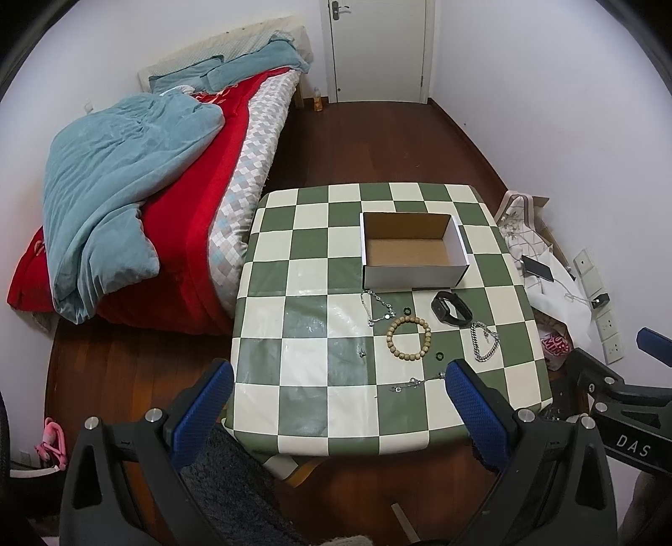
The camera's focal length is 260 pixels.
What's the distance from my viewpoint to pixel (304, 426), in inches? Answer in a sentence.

Its depth is about 13.6 inches.

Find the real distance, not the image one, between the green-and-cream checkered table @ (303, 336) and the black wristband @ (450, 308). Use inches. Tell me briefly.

Best guess: 10.4 inches.

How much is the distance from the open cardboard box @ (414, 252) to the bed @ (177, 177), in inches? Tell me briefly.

27.1 inches

